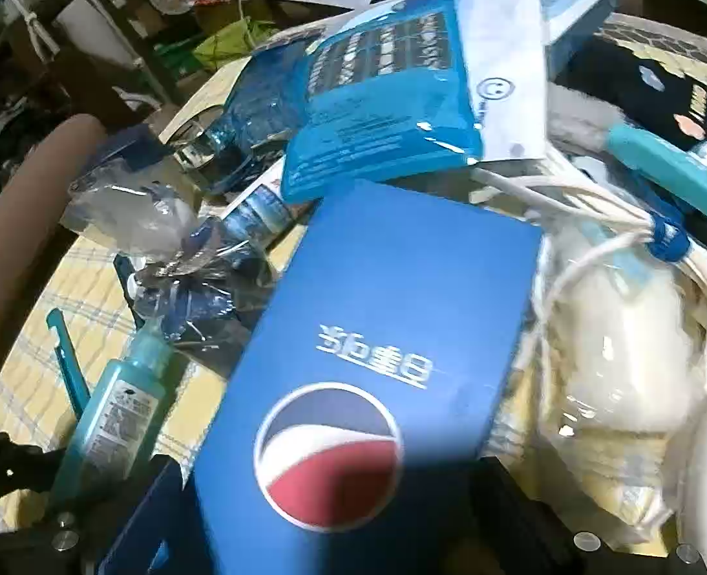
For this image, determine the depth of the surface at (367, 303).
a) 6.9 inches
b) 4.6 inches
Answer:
b)
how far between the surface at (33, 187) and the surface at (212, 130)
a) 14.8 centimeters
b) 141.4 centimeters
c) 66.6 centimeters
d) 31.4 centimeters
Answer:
c)
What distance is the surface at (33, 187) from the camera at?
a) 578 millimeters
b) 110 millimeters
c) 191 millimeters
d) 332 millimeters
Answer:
a)
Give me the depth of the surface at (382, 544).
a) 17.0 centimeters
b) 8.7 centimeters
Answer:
b)
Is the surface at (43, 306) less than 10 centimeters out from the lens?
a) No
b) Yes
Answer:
a)
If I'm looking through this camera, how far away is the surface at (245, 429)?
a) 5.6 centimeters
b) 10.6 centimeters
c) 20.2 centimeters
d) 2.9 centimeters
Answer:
b)
